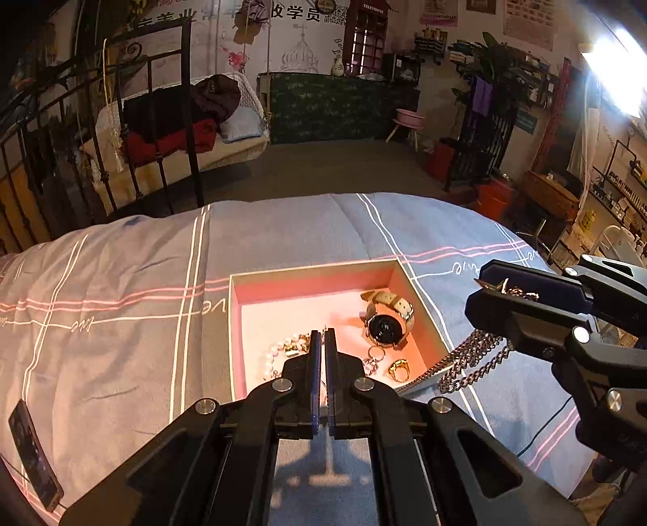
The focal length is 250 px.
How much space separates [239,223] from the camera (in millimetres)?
398

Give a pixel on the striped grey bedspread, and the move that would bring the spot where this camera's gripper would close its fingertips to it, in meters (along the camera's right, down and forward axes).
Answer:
(121, 303), offset (-0.292, 0.010, 0.141)

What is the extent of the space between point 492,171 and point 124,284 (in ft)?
8.940

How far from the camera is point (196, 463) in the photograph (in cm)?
4.3

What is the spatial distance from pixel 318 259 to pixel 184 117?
2.386ft

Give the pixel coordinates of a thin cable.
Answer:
[541,429]

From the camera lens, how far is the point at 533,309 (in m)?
0.064

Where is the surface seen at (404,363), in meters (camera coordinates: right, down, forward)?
(0.089, 0.098, 0.247)

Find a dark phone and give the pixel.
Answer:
[34,457]

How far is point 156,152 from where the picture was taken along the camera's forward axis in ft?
2.097

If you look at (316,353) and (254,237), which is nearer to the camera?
(316,353)

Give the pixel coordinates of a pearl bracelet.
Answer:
(273, 352)

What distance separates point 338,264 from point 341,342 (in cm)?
8.6

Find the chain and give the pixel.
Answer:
(473, 360)

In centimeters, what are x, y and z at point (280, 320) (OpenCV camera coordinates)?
(-4.8, 5.4, 27.7)

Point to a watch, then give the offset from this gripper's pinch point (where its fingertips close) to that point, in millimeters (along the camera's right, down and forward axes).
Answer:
(386, 324), offset (73, 24, 144)

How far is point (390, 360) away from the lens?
0.252 m

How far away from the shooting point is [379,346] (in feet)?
0.865

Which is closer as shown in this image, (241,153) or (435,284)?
(435,284)

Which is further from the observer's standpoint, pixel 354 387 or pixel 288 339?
pixel 288 339

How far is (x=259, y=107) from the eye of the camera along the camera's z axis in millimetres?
1353

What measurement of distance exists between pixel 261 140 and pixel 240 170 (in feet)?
1.806

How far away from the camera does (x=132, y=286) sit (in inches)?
11.58
